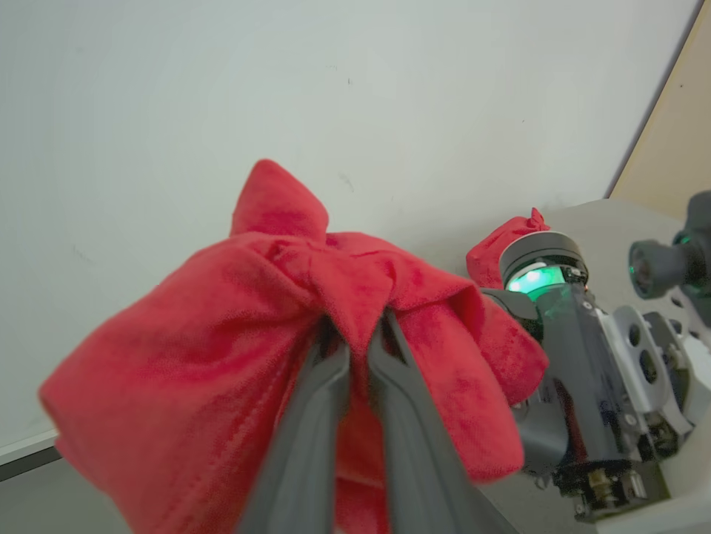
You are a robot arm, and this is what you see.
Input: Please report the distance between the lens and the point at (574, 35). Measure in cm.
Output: Around 89.2 cm
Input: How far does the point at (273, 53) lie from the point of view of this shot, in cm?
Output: Around 50.4 cm
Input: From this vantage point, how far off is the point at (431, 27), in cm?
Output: Around 64.1 cm
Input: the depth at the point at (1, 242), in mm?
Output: Around 401 mm
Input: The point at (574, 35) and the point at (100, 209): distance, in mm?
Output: Around 1092 mm
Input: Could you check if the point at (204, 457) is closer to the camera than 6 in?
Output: Yes
